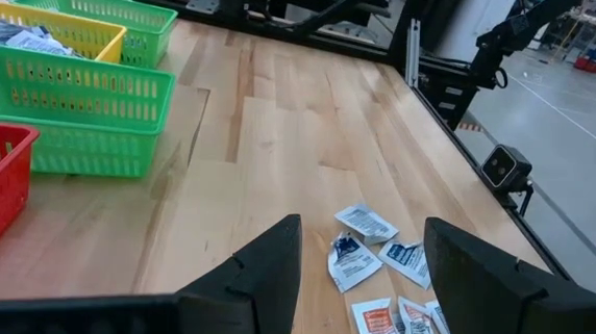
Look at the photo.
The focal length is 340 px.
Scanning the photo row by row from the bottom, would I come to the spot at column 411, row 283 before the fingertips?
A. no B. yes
B
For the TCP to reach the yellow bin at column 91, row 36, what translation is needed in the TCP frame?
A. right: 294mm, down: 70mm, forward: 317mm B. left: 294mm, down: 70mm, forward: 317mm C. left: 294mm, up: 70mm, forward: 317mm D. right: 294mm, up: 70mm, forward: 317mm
C
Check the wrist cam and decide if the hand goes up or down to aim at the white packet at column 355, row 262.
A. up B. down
B
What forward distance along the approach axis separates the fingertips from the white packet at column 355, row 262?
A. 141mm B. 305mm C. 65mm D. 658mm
A
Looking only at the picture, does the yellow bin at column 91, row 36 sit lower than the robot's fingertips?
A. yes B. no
B
